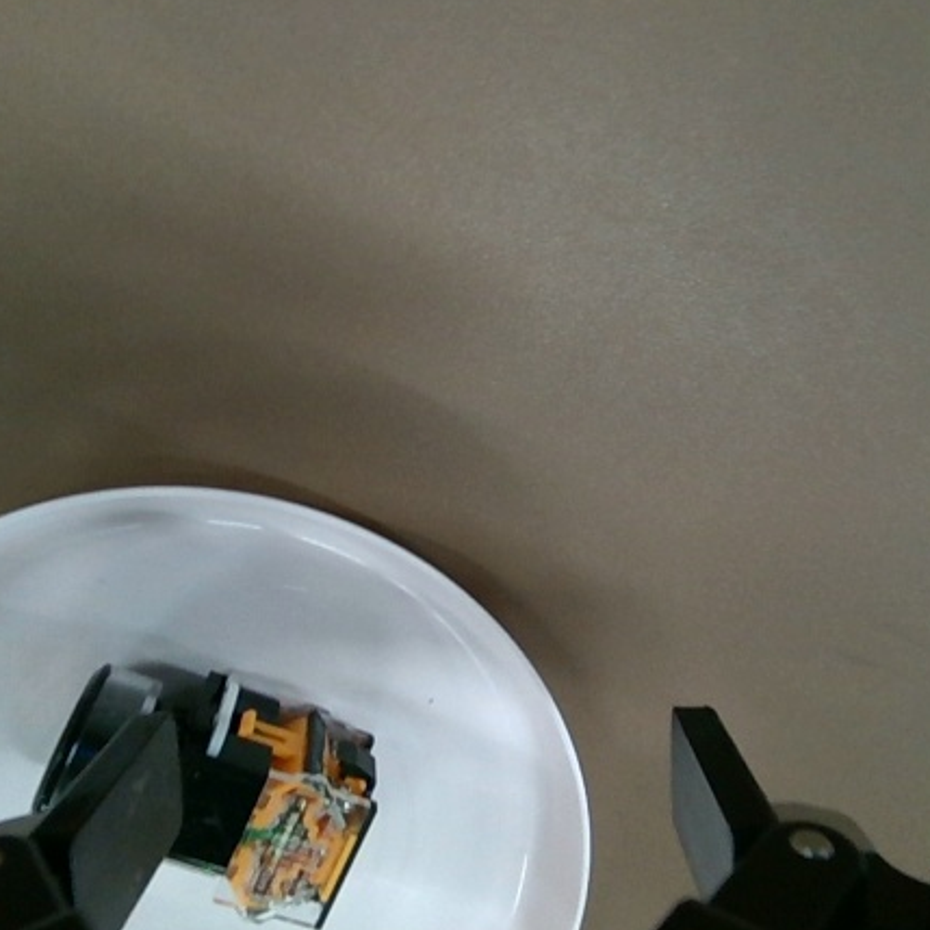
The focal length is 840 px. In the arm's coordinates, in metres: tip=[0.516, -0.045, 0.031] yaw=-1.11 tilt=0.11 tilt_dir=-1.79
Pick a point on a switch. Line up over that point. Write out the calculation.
Switch: pixel (248, 785)
Where the gripper would land: (419, 643)
Offset right in the picture ≈ -0.037 m
Offset up in the picture ≈ -0.018 m
Picture right, in the arm's axes = (cos(yaw), sin(yaw)) = (cos(-1.11), sin(-1.11)) = (0.445, -0.896)
Picture up, in the arm's axes = (-sin(yaw), cos(yaw)) = (0.896, 0.445)
Move = offset right × picture right + offset up × picture up = -0.037 × (0.445, -0.896) + (-0.018) × (0.896, 0.445) = (-0.033, 0.025) m
Goal = tip + move = (0.516, -0.045) + (-0.033, 0.025) = (0.483, -0.020) m
Distance to move = √((-0.033)² + 0.025²) = 0.041 m
Already lined up (within 0.02 m)? 0.041 ≥ 0.02, so no
